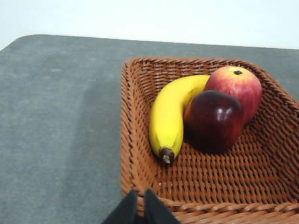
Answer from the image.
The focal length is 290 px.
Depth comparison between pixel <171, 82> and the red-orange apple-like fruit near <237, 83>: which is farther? Pixel <171, 82>.
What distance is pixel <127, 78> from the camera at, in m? 0.360 m.
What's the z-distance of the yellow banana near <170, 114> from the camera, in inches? 12.5 in.
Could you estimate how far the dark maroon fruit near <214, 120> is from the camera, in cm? 30.0 cm.
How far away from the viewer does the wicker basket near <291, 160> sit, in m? 0.297 m.
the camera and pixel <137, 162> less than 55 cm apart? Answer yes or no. Yes.
